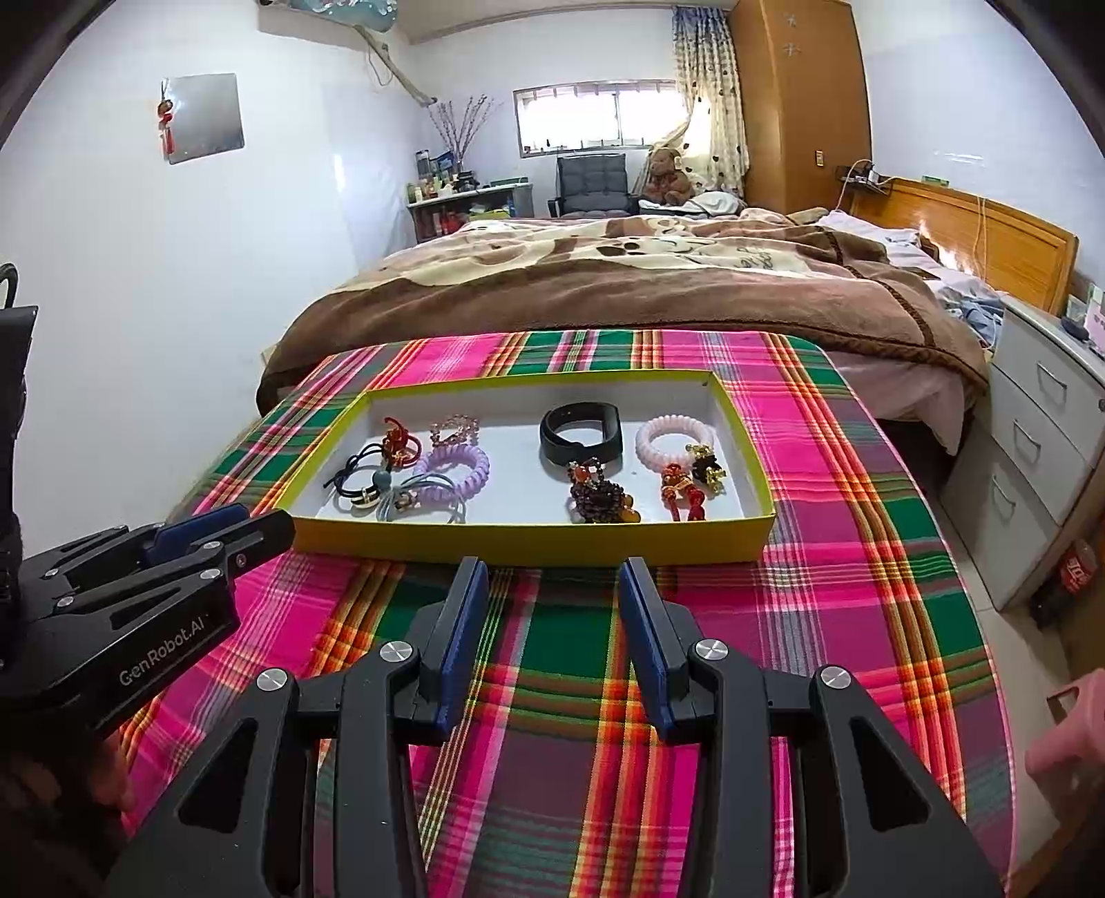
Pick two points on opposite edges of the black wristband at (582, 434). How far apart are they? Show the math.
True size ~ 5.1 cm
Opposite edges: (540, 440), (621, 429)
Size in pixels = sqrt((621 - 540)**2 + (440 - 429)**2) = 82 px
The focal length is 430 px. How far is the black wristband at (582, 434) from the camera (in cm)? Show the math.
Depth = focal length * true size / size in pixels = 430 * 5.1 / 82 = 26.7 cm
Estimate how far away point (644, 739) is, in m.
0.138
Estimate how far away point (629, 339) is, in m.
0.427
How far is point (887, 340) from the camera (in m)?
0.590
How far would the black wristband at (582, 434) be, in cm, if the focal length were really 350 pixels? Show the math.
Depth = focal length * true size / size in pixels = 350 * 5.1 / 82 = 21.8 cm
